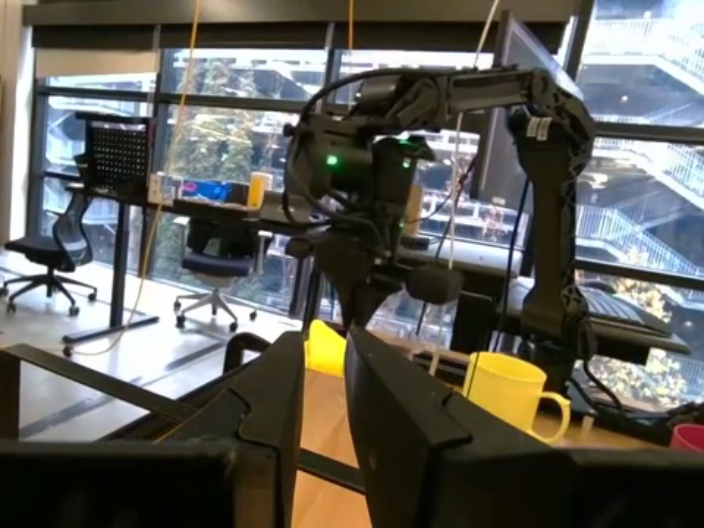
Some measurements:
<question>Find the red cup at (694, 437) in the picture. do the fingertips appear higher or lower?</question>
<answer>higher</answer>
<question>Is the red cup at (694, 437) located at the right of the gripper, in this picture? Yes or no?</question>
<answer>yes</answer>
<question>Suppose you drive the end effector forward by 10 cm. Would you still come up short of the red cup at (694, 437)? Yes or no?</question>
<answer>yes</answer>
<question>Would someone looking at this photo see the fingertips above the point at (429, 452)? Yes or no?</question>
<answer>yes</answer>
